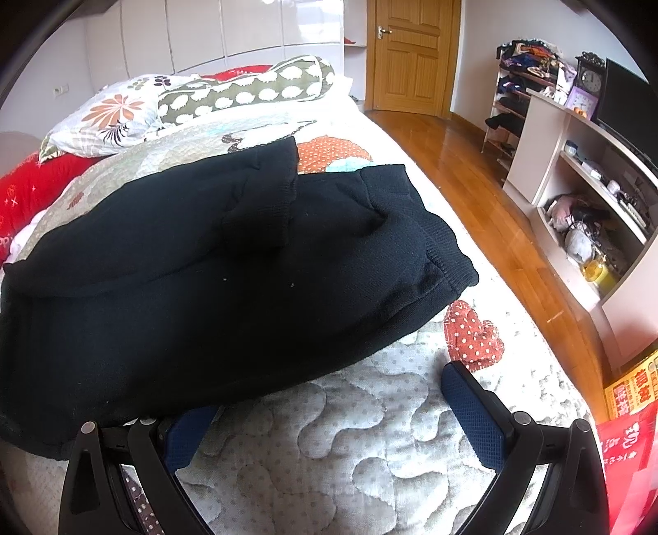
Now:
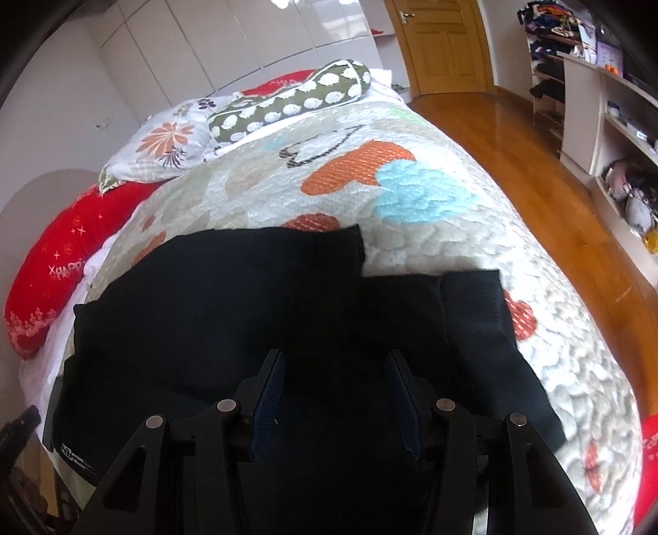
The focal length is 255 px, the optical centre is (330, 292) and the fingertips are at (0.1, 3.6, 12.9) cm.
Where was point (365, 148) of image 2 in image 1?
[317, 142]
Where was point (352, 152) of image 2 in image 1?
[302, 144]
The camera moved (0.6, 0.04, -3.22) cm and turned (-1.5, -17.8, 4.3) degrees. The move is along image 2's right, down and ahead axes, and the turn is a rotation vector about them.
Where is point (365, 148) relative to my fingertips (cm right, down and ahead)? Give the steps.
Same point in image 1: (317, 142)
Lens distortion: too large to triangulate
Depth by eye ≈ 24.9 cm
Right of the camera ≈ 3.9 cm
Down from the camera ≈ -15.9 cm
From the fingertips = (right, down, depth) - fingertips = (3.9, -15.9, 24.9) - (0.1, 3.6, 12.9) = (3.8, -19.5, 12.0) cm
Between the fingers? no
